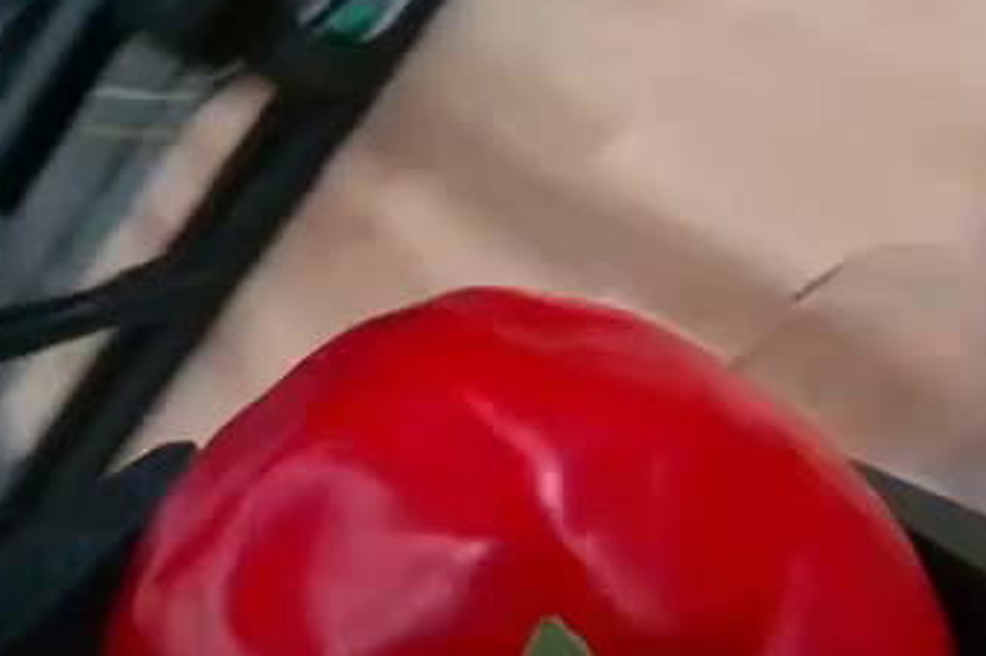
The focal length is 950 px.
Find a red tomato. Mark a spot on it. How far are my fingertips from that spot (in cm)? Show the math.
Where the fingertips would meet: pixel (507, 488), depth ≈ 10.9 cm
Red tomato: pixel (506, 467), depth ≈ 6.0 cm
Ahead = object depth - fingertip depth = 6.0 - 10.9 = -4.9 cm
Right of the fingertips ≈ -0.5 cm
Down from the fingertips ≈ -1.0 cm
Straight-line distance = sqrt(ahead^2 + right^2 + down^2) = sqrt((-4.9)^2 + (-0.5)^2 + (-1.0)^2) = 5.0 cm
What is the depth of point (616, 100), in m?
0.422
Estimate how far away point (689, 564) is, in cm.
5.9
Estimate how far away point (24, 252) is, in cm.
289.0
